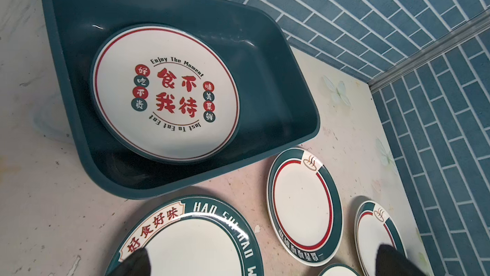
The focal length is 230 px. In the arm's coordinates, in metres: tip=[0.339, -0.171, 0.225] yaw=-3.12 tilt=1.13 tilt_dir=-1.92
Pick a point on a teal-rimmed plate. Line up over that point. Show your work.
Teal-rimmed plate: at (304, 204)
Spot straight below the gripper: (134, 268)
Gap right in the image: about 0.255 m
Gap up in the image: about 0.091 m
Image right, in the arm's axes = (cos(yaw), sin(yaw)) = (cos(-3.12), sin(-3.12)) = (-1.000, -0.022)
Image up, in the arm's axes = (-sin(yaw), cos(yaw)) = (0.022, -1.000)
Move = gap right * image right + gap up * image up = 0.255 * (-1.000, -0.022) + 0.091 * (0.022, -1.000) = (-0.253, -0.097) m
Goal = tip + move = (0.339, -0.171) + (-0.253, -0.097) = (0.086, -0.268) m
Distance to move = sqrt((-0.253)^2 + (-0.097)^2) = 0.271 m
Lined up before moving (within 0.02 m)? 0.271 >= 0.02, so no
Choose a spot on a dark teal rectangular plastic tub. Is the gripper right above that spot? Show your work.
Dark teal rectangular plastic tub: at (93, 2)
Spot straight below the gripper: (134, 268)
Gap right in the image: about -0.120 m
Gap up in the image: about 0.259 m
Image right, in the arm's axes = (cos(yaw), sin(yaw)) = (cos(-3.12), sin(-3.12)) = (-1.000, -0.022)
Image up, in the arm's axes = (-sin(yaw), cos(yaw)) = (0.022, -1.000)
Move = gap right * image right + gap up * image up = -0.120 * (-1.000, -0.022) + 0.259 * (0.022, -1.000) = (0.126, -0.256) m
Goal = tip + move = (0.339, -0.171) + (0.126, -0.256) = (0.465, -0.427) m
Distance to move = sqrt(0.126^2 + (-0.256)^2) = 0.285 m
Lined up (within 0.02 m)? 0.285 >= 0.02, so no
